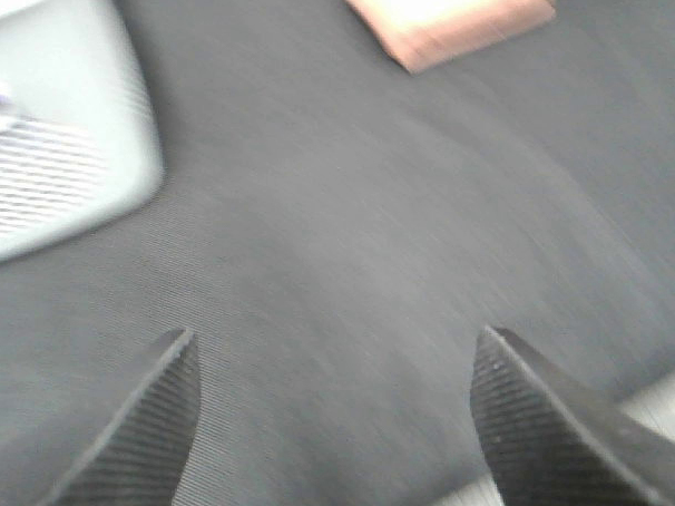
How far is the surface at 384,285 from me, looking through this camera (centimeters)? Format: JSON
=> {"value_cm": 40.3}
Give the depth of the surface at 51,300 relative to the camera. Answer in centimeters. Format: JSON
=> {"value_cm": 40.4}
Is the camera more than 21cm away from the surface at 389,313? Format: JSON
=> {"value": true}
